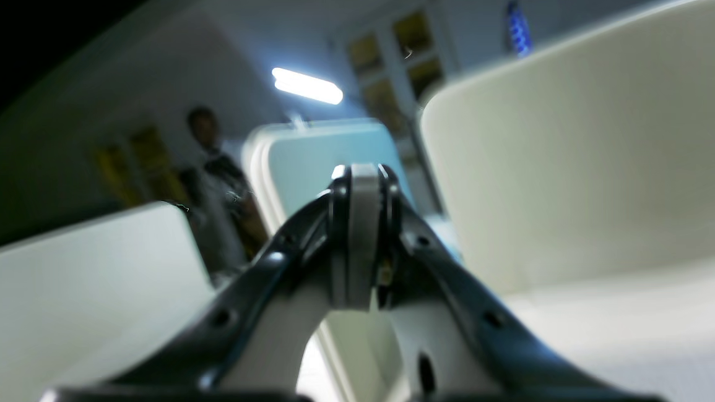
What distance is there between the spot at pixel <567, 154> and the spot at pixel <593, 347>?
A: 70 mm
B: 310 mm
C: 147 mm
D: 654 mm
B: 310 mm
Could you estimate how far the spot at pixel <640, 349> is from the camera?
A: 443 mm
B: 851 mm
A: 443 mm
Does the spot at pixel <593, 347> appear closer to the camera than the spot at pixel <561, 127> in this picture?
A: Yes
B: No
A: Yes
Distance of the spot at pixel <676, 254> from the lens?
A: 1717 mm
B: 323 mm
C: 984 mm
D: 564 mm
D: 564 mm
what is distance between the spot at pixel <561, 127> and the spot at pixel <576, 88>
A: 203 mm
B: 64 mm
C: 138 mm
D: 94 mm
B: 64 mm
